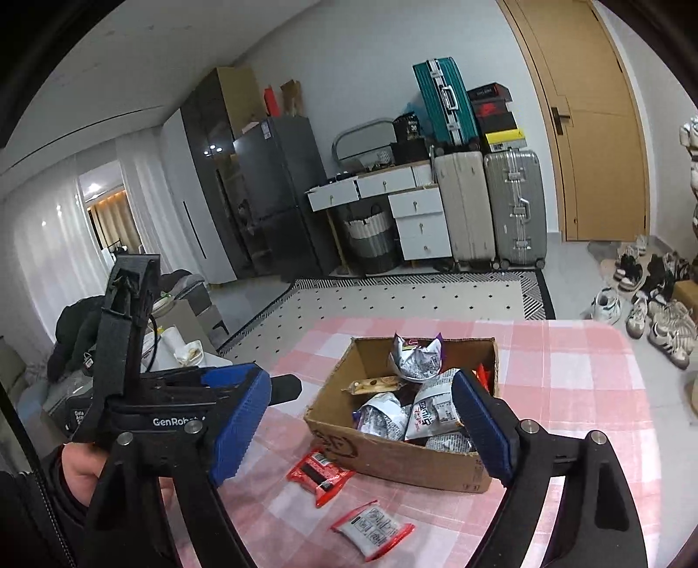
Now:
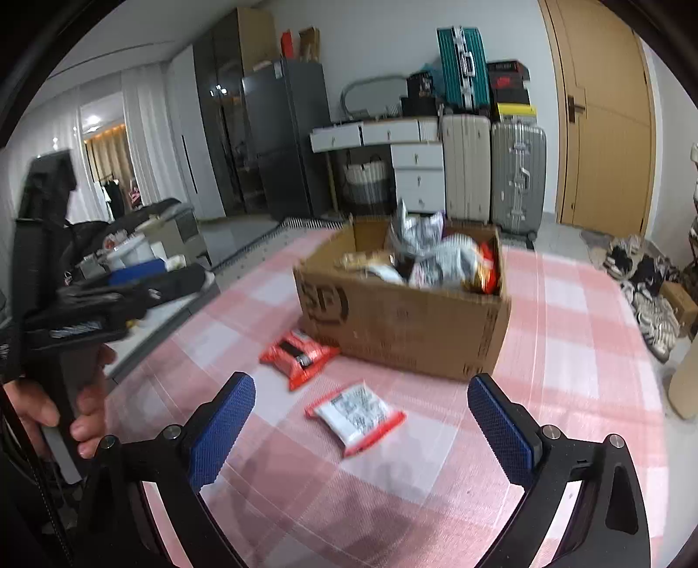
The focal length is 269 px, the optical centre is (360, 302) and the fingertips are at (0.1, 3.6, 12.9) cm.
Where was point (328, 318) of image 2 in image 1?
[341, 453]
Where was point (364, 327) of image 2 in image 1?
[373, 461]
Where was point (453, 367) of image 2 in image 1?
[454, 485]
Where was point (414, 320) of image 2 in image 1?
[415, 460]
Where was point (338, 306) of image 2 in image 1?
[348, 448]
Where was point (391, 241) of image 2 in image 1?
[392, 368]
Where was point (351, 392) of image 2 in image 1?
[367, 513]
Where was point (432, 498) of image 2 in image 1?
out of view
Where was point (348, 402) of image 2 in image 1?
[365, 522]
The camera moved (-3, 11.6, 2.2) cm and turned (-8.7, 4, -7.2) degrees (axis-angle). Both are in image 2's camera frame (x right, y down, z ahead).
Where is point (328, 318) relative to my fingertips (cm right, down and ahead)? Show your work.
In image 1: (341, 453)
Lens distortion: too large to triangulate
Depth ≈ 29.1 cm
Right of the camera = (x − centre x) × depth ÷ focal length = (328 − 360) × 29.1 ÷ 269 = -3.5 cm
Down from the camera = (y − centre y) × depth ÷ focal length = (318 − 302) × 29.1 ÷ 269 = 1.7 cm
Offset = (right, down, depth) − fingertips = (-3.5, 1.7, 29.1) − (0.1, 3.6, 12.9) = (-3.6, -1.9, 16.2) cm
Is that point where the fingertips would close? no
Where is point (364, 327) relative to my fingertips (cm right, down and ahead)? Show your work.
In image 1: (373, 461)
Lens distortion: too large to triangulate
Depth ≈ 27.3 cm
Right of the camera = (x − centre x) × depth ÷ focal length = (364 − 360) × 27.3 ÷ 269 = 0.4 cm
Down from the camera = (y − centre y) × depth ÷ focal length = (327 − 302) × 27.3 ÷ 269 = 2.5 cm
Offset = (right, down, depth) − fingertips = (0.4, 2.5, 27.3) − (0.1, 3.6, 12.9) = (0.3, -1.1, 14.4) cm
Is that point where the fingertips would close? no
